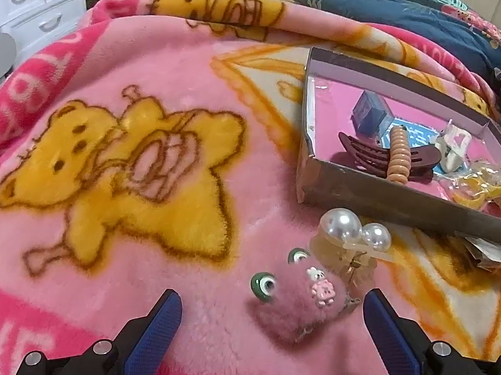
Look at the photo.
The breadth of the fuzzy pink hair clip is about 4.0 centimetres.
